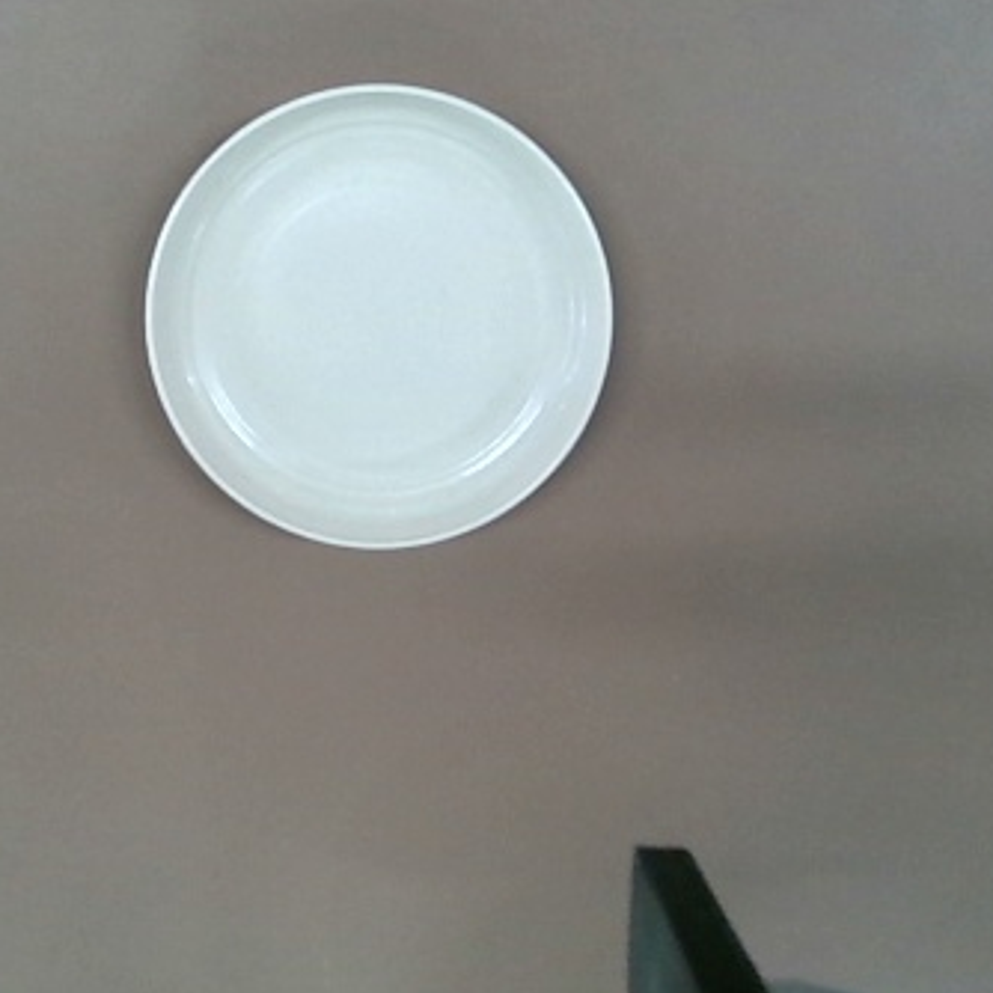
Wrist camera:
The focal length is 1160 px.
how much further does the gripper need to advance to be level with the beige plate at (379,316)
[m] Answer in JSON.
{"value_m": 0.357}

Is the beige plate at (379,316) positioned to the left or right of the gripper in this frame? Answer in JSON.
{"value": "right"}

